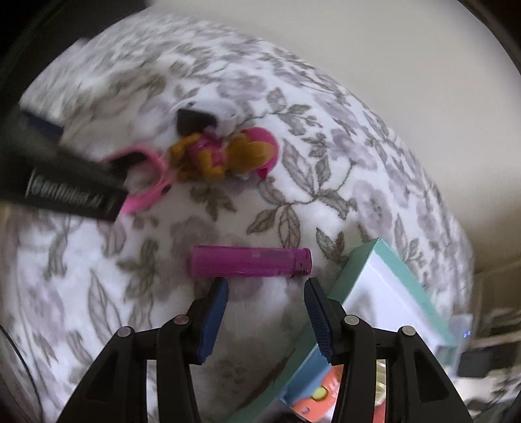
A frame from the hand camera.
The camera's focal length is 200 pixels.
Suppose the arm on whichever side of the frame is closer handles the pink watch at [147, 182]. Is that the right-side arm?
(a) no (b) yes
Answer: (a)
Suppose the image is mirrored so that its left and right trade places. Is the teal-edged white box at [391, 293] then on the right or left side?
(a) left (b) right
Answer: (a)
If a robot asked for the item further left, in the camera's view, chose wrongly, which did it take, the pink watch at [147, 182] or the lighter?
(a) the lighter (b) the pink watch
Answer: (a)
